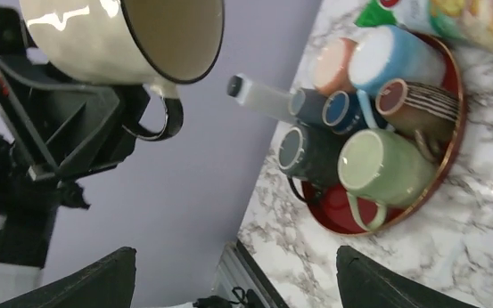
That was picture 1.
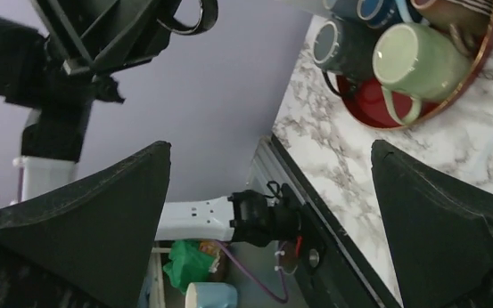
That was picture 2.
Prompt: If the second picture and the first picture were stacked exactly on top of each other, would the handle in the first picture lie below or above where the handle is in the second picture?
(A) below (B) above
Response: A

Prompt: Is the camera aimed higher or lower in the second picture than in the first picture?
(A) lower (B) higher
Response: A

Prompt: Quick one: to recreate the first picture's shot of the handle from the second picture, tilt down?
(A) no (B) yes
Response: A

